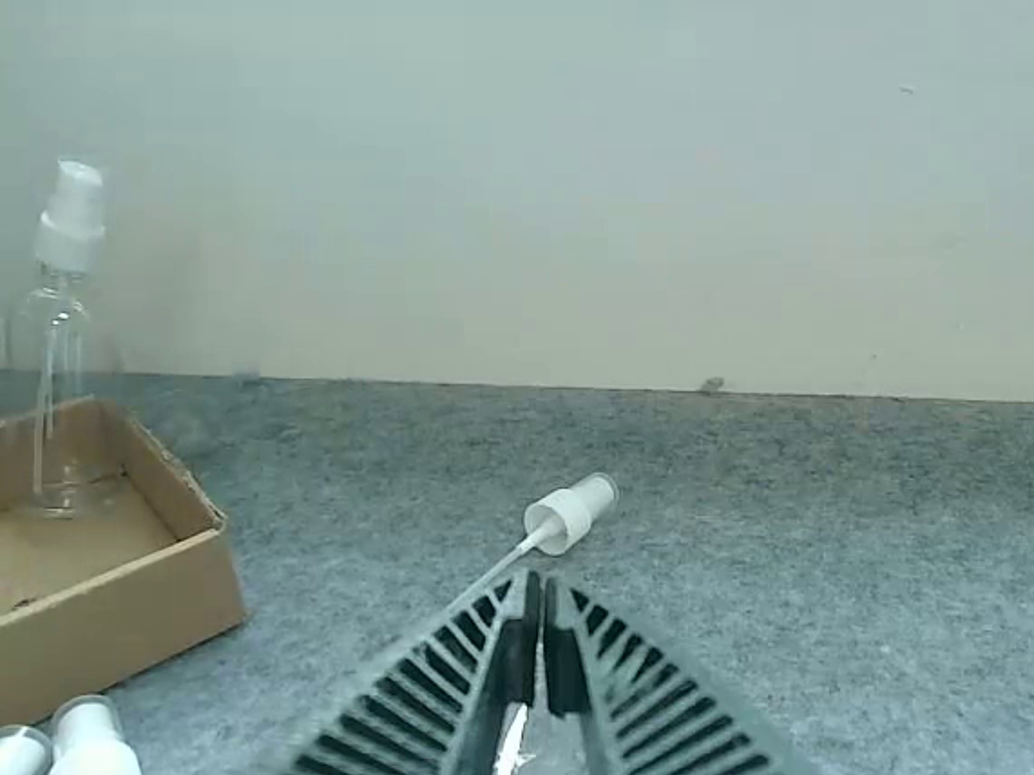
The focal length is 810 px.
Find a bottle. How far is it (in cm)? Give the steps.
Pixel: (62, 357)
Endpoints: (58, 169), (64, 516)
Size in the image = sqrt((64 - 58)^2 + (516 - 169)^2) = 347 px
Physical size: about 14.7 cm
Depth = focal length * physical size / size in the image = 810 * 14.7 / 347 = 34.3 cm
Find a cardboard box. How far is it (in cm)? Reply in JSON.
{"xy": [122, 587], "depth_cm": 25.5}
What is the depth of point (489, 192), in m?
0.408
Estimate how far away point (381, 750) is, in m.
0.089
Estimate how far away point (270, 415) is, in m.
0.434
